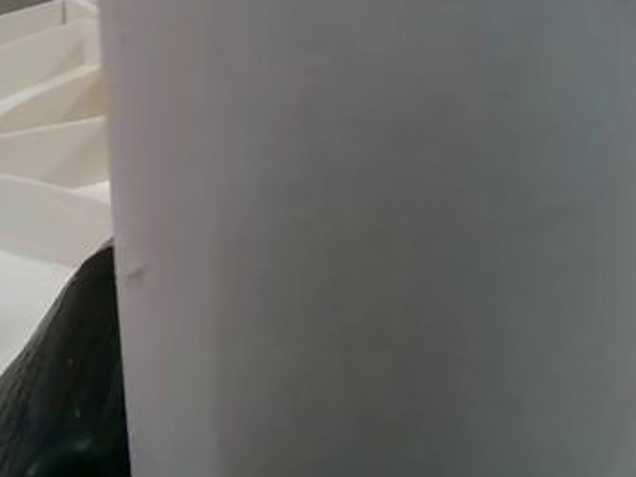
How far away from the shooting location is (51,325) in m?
0.066

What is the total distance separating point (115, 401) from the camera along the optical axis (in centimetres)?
6.1

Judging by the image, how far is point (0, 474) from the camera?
0.188ft

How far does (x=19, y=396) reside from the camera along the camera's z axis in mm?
61

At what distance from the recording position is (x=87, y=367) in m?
0.063
